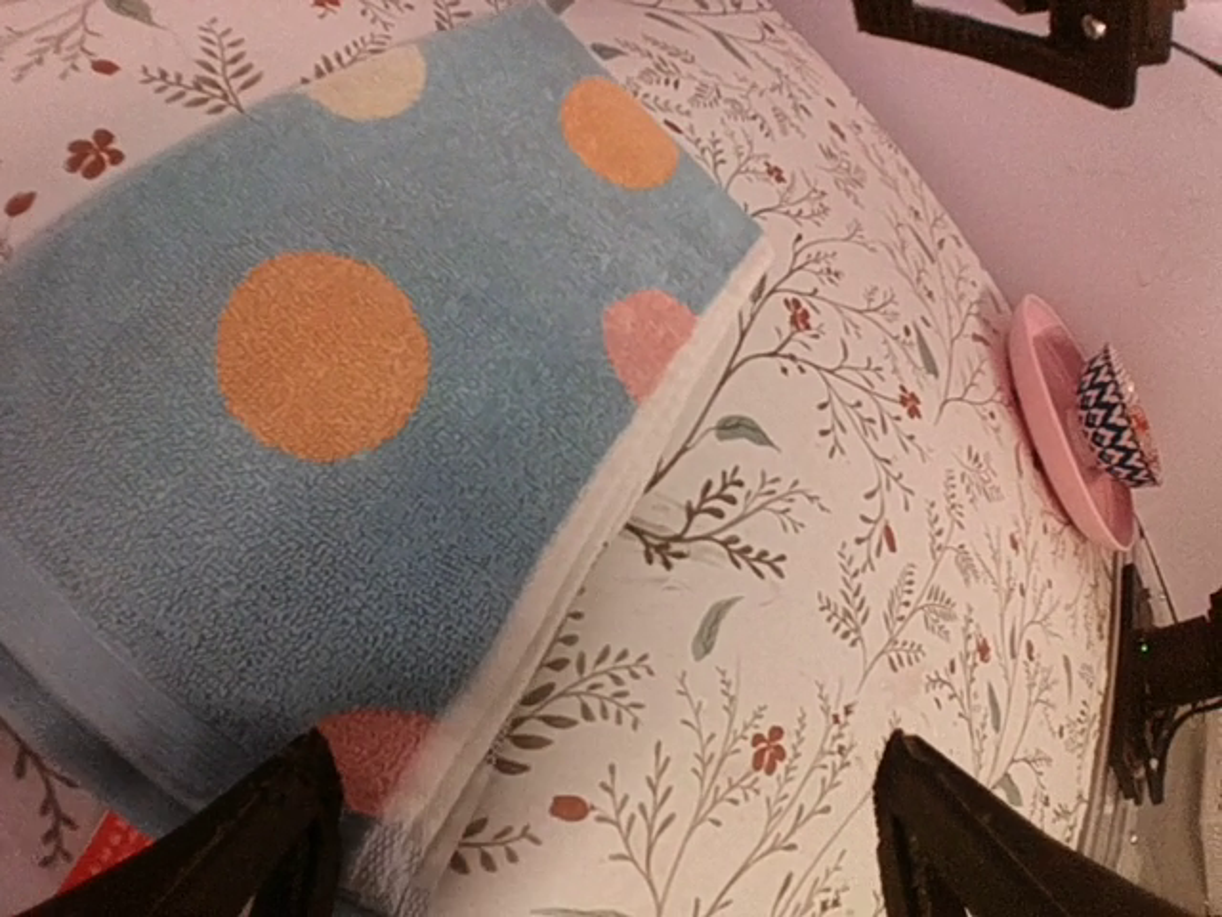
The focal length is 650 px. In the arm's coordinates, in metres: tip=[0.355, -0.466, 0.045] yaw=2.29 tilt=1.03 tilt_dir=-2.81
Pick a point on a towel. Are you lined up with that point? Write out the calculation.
Towel: pixel (350, 373)
Where the gripper would land, going straight down: (506, 771)
Offset right in the picture ≈ -0.046 m
Offset up in the picture ≈ 0.072 m
Picture right, in the arm's axes = (cos(yaw), sin(yaw)) = (cos(2.29), sin(2.29)) = (-0.659, 0.752)
Picture up, in the arm's axes = (-sin(yaw), cos(yaw)) = (-0.752, -0.659)
Move = offset right × picture right + offset up × picture up = -0.046 × (-0.659, 0.752) + 0.072 × (-0.752, -0.659) = (-0.024, -0.082) m
Goal = tip + move = (0.355, -0.466) + (-0.024, -0.082) = (0.331, -0.548) m
Length of the move = √((-0.024)² + (-0.082)²) = 0.085 m
Lined up (within 0.02 m)? 0.085 ≥ 0.02, so no
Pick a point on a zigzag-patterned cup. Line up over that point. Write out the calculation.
Zigzag-patterned cup: pixel (1114, 421)
Where the gripper would land, going straight down: (506, 771)
Offset right in the picture ≈ 0.405 m
Offset up in the picture ≈ 0.183 m
Picture right, in the arm's axes = (cos(yaw), sin(yaw)) = (cos(2.29), sin(2.29)) = (-0.659, 0.752)
Picture up, in the arm's axes = (-sin(yaw), cos(yaw)) = (-0.752, -0.659)
Move = offset right × picture right + offset up × picture up = 0.405 × (-0.659, 0.752) + 0.183 × (-0.752, -0.659) = (-0.405, 0.184) m
Goal = tip + move = (0.355, -0.466) + (-0.405, 0.184) = (-0.050, -0.282) m
Length of the move = √((-0.405)² + 0.184²) = 0.445 m
Lined up to begin with (within 0.02 m)? 0.445 ≥ 0.02, so no
